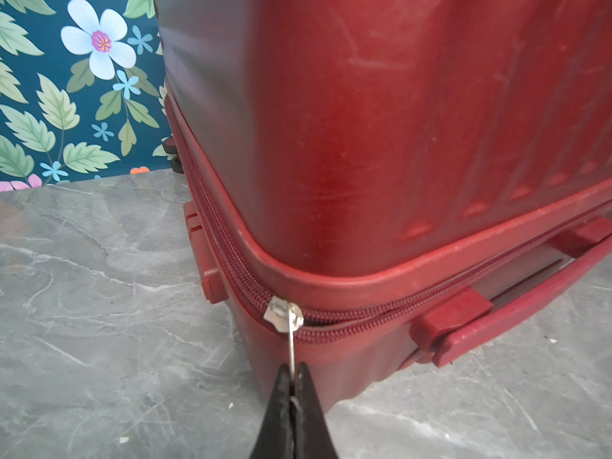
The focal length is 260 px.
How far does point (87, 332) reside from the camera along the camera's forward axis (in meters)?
0.22

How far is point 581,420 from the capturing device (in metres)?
0.19

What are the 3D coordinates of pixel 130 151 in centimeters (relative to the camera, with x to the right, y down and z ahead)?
(-31.2, -13.0, 44.3)

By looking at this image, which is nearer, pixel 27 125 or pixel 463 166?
pixel 463 166

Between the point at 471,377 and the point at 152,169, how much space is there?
1.785 ft

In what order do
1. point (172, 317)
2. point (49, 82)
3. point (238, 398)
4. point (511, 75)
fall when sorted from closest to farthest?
point (511, 75) < point (238, 398) < point (172, 317) < point (49, 82)

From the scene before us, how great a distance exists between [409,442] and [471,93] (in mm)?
202

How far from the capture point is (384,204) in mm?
70

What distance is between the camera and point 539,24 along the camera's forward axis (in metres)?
0.06

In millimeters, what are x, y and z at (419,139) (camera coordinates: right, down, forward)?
(28, -21, 64)

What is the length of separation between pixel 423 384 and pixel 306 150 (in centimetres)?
21.5

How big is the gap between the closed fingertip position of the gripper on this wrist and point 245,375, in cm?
12.8

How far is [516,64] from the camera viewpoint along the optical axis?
0.07 meters

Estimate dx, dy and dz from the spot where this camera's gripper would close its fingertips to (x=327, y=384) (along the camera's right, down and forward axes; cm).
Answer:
(1.4, 2.1, 3.4)

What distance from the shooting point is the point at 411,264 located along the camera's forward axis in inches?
3.49

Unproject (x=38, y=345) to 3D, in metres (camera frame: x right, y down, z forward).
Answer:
(-0.226, 0.091, 0.205)

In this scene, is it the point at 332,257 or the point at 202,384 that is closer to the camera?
the point at 332,257

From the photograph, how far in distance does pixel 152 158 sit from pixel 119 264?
0.26 meters

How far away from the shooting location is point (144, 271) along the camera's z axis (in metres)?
0.27

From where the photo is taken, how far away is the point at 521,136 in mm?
83

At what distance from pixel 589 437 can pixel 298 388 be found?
24.9 centimetres

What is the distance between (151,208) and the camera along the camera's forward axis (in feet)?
1.20

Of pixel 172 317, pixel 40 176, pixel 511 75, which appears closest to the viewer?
pixel 511 75

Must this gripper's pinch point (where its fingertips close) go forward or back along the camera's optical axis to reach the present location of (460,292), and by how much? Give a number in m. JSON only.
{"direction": "forward", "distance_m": 0.043}

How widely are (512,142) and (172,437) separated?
235 mm

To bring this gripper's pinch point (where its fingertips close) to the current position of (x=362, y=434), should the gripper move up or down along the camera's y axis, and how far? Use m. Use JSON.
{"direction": "down", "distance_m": 0.080}

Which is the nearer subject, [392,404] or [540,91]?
[540,91]
